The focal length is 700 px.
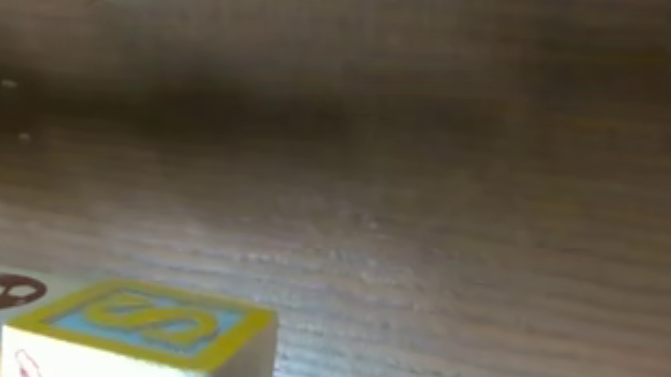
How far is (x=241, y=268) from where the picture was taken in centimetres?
19.1

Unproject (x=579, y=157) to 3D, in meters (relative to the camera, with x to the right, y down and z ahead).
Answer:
(0.060, -0.008, 0.184)

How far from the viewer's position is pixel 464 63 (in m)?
0.187

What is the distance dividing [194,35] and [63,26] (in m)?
0.041

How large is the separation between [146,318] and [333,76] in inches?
4.42

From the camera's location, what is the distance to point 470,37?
0.615 ft

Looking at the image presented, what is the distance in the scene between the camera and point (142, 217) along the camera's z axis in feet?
0.638

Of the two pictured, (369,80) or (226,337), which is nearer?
(226,337)

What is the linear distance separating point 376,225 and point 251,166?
0.124 feet

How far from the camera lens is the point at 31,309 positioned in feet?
0.293

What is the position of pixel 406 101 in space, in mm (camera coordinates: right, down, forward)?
(18, -23, 188)

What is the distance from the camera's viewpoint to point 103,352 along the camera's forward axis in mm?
77

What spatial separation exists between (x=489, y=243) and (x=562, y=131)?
0.109ft

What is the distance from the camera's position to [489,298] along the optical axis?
0.605 feet

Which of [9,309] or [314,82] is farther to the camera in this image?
[314,82]

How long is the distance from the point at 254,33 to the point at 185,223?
0.185ft

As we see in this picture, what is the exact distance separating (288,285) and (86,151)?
2.79 inches

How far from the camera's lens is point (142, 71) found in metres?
0.196

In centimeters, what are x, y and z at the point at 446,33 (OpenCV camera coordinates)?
(2.8, -4.0, 18.8)

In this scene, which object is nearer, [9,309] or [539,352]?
[9,309]

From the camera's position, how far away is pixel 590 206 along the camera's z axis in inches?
7.21
